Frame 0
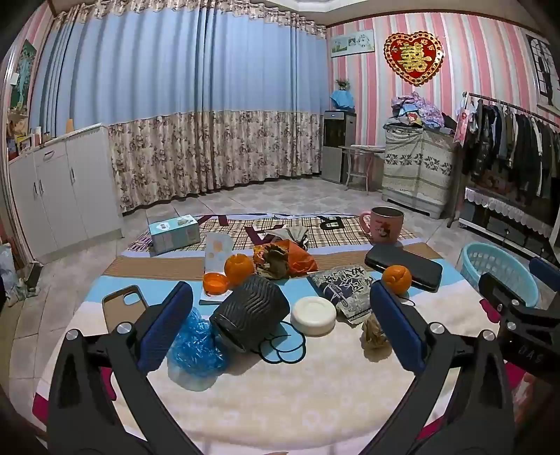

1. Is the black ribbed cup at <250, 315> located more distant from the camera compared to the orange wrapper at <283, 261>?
No.
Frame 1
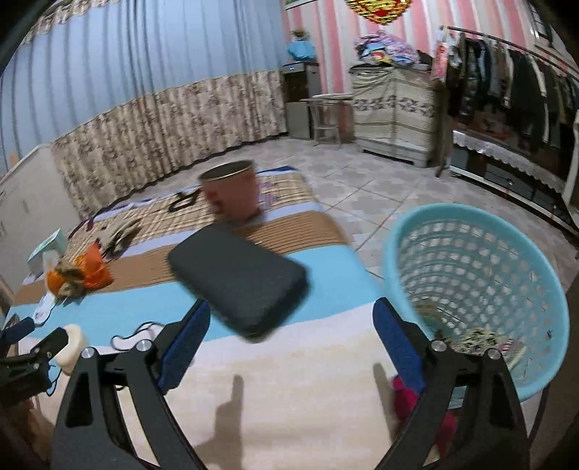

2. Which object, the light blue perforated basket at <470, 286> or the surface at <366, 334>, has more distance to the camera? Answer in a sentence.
Out of the light blue perforated basket at <470, 286> and the surface at <366, 334>, the one further from the camera is the light blue perforated basket at <470, 286>.
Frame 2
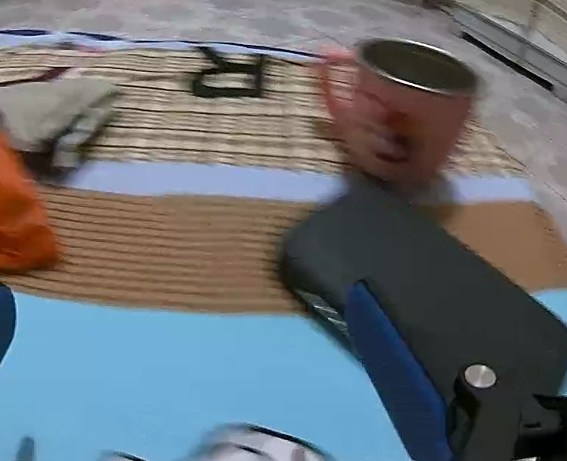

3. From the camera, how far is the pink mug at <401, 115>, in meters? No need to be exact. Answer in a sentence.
Measured from the camera, the pink mug at <401, 115> is 0.23 meters away.
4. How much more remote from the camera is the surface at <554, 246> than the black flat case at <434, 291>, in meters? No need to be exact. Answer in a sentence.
The distance from the camera to the surface at <554, 246> exceeds that to the black flat case at <434, 291> by 0.06 meters.
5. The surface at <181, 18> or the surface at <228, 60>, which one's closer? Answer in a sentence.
Of the surface at <228, 60> and the surface at <181, 18>, the camera is closer to the surface at <228, 60>.
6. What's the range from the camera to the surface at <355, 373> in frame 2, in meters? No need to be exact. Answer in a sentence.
From the lens, the surface at <355, 373> in frame 2 is about 0.18 meters away.
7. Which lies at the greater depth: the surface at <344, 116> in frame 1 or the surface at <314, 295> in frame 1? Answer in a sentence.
Of the surface at <344, 116> in frame 1 and the surface at <314, 295> in frame 1, the one farther from the camera is the surface at <344, 116> in frame 1.
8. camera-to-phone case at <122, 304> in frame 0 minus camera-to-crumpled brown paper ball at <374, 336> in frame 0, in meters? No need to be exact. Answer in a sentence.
The depth gap between the crumpled brown paper ball at <374, 336> in frame 0 and the farther phone case at <122, 304> in frame 0 is 0.05 meters.
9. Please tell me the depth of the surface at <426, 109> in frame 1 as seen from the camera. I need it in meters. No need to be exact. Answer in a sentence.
The distance from the camera to the surface at <426, 109> in frame 1 is 1.33 meters.
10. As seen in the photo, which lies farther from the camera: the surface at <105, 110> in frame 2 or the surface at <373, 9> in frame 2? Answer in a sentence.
Of the surface at <105, 110> in frame 2 and the surface at <373, 9> in frame 2, the more distant from the viewpoint is the surface at <373, 9> in frame 2.
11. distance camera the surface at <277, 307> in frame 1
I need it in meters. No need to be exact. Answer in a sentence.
From the lens, the surface at <277, 307> in frame 1 is about 0.17 meters away.
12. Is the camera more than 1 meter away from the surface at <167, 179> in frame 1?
Yes.
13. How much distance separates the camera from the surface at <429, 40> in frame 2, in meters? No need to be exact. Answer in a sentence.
The camera is separated from the surface at <429, 40> in frame 2 by 1.85 meters.
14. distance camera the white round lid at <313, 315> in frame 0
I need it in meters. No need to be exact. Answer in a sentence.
The depth of the white round lid at <313, 315> in frame 0 is 0.26 meters.
